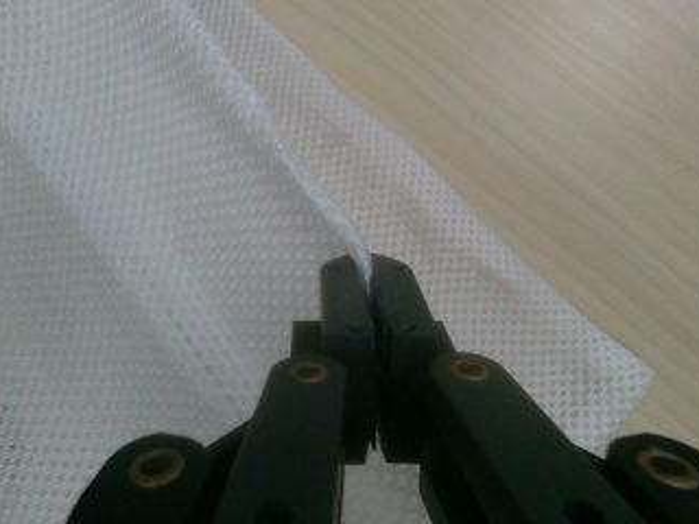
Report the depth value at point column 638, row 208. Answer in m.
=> 0.202 m.
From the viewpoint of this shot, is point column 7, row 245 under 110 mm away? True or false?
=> False.
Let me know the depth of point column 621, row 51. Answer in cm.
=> 21.7 cm.
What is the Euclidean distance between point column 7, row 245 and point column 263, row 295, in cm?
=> 9.8 cm.
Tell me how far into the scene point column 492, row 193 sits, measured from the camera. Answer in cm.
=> 19.7 cm.
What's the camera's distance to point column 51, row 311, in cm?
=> 16.1 cm.
